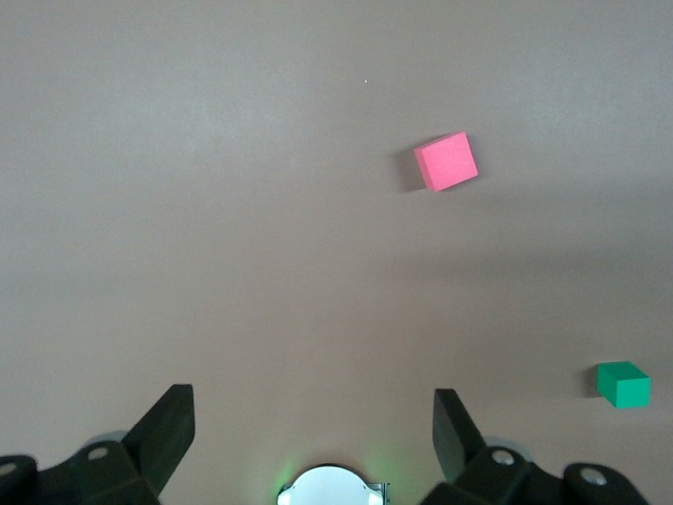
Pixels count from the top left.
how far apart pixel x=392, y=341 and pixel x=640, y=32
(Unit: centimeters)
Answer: 54.6
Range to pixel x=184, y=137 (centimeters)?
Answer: 58.3
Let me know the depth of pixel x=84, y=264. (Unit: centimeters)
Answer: 63.6
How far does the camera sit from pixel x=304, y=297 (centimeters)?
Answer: 64.0
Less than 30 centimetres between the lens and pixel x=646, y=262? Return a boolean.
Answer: false
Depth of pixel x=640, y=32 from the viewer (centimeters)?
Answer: 53.4
